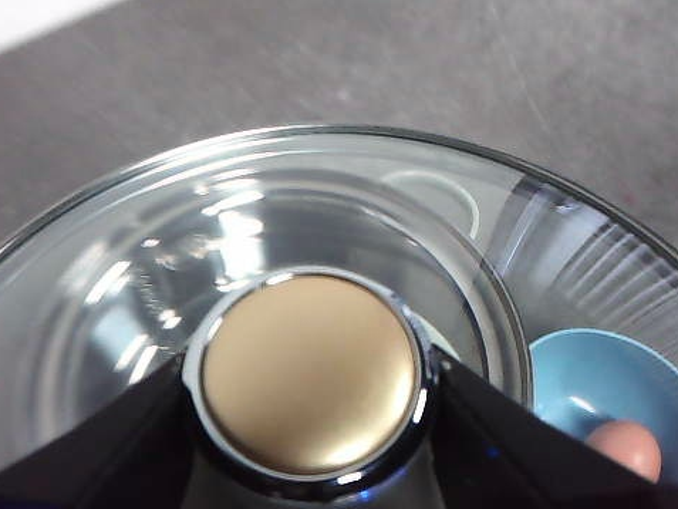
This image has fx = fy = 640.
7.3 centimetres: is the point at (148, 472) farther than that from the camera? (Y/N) Y
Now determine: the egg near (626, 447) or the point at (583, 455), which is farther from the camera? the egg near (626, 447)
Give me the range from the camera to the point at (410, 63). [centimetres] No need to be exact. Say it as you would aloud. sixty-four centimetres
